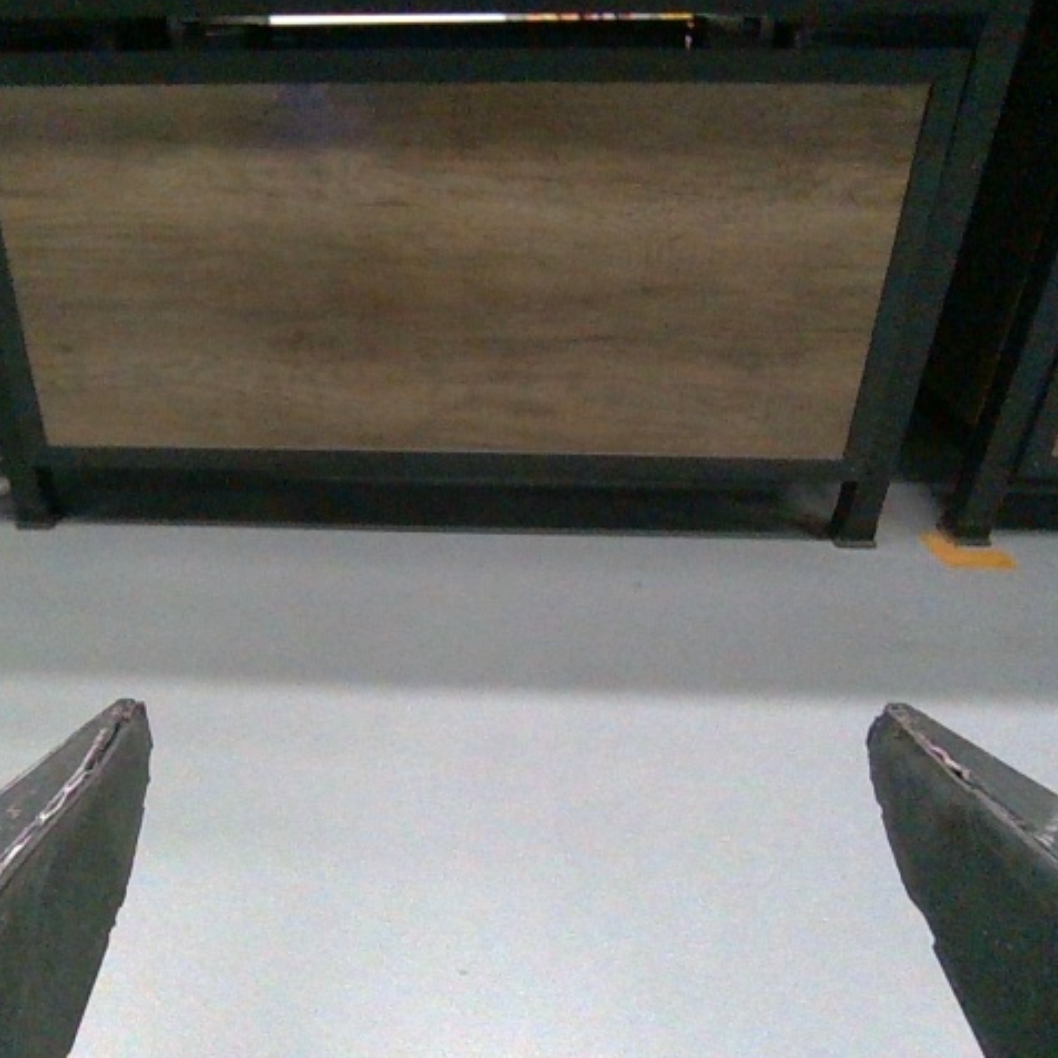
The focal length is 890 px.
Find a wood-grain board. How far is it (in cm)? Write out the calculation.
Position in the image: (599, 269)
Opposite edges: (12, 271), (883, 271)
Size in pixels = 883 − 12 = 871 px
True size ≈ 94.3 cm
Distance = focal length × true size ÷ size in pixels = 890 × 94.3 ÷ 871 = 96.4 cm
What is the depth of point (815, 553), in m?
1.084
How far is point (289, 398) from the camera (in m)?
1.043
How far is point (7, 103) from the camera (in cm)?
88.3
